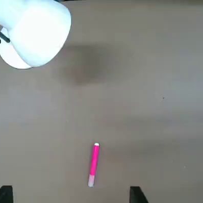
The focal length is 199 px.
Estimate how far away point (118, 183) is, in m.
0.61
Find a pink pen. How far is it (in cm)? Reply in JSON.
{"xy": [93, 164], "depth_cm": 59.1}
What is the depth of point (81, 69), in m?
0.58
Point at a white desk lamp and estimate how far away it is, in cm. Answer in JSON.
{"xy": [28, 30], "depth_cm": 29.0}
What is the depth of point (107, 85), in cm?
58.6
